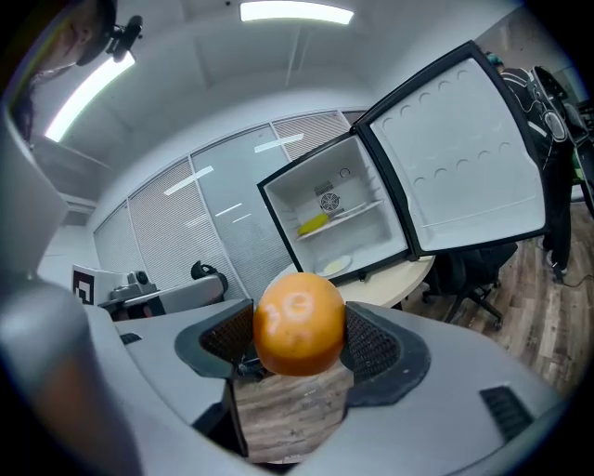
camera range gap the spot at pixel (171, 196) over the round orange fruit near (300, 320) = 1224 mm
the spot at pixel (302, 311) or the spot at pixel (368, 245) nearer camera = the spot at pixel (302, 311)
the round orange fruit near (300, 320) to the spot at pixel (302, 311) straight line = 5 mm
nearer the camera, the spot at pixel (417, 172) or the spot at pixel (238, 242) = the spot at pixel (417, 172)
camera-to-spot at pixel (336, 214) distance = 624 mm
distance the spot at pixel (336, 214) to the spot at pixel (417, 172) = 377 mm
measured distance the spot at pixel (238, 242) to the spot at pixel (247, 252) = 141 mm
